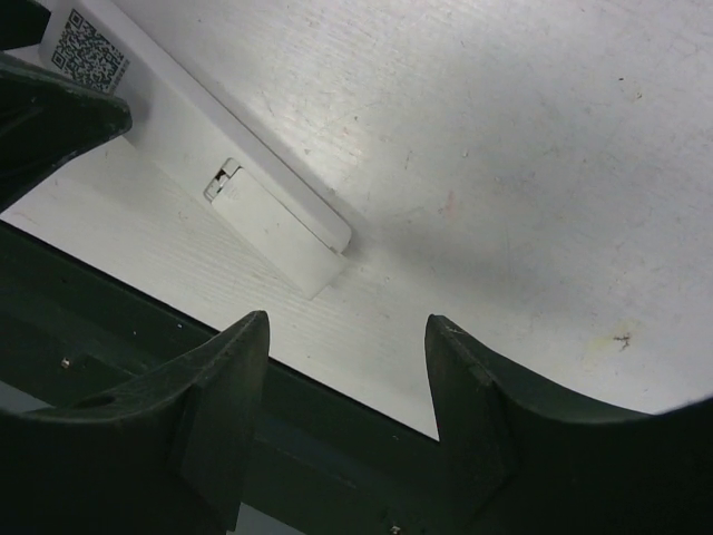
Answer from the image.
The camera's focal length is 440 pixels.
<question>Estimate the distance that separates the spot at <298, 502> and the spot at <541, 478>. Answer in centimetres. A rough figure will do. Answer in a sentence.</question>
<answer>The distance of the spot at <298, 502> from the spot at <541, 478> is about 28 centimetres.</answer>
<question>In this picture, how far from the camera is the spot at <628, 68>, in centimetres? A rough figure will do. Answer in a sentence.</question>
<answer>From the lens, the spot at <628, 68> is about 15 centimetres away.</answer>
<question>From the camera's viewpoint, is the spot at <457, 353> closer in than the spot at <328, 99>?</question>
<answer>yes</answer>
<question>what depth is the spot at <298, 502> at
Answer in centimetres. A rough figure will do. Answer in a sentence.</question>
<answer>The distance between the lens and the spot at <298, 502> is 30 centimetres.</answer>
<question>Calculate the distance from the spot at <704, 135> to the spot at <328, 99>. Answer in centimetres. A rough figure will do. Answer in a sentence.</question>
<answer>The spot at <704, 135> and the spot at <328, 99> are 14 centimetres apart.</answer>
<question>How far from the camera would you say the spot at <704, 135> is, in centimetres? A rough figure will do. Answer in a sentence.</question>
<answer>In camera coordinates, the spot at <704, 135> has a depth of 16 centimetres.</answer>
<question>In terms of depth, which comes first from the camera: the spot at <431, 493> or the spot at <541, 478>? Answer in a sentence.</question>
<answer>Comparing the spot at <431, 493> and the spot at <541, 478>, the smaller distance from the camera belongs to the spot at <541, 478>.</answer>
<question>Between the spot at <457, 353> and the spot at <628, 68>, what's the distance, in centimetres? A rough figure will do. Answer in a sentence.</question>
<answer>The spot at <628, 68> lies at a distance from the spot at <457, 353> of about 13 centimetres.</answer>
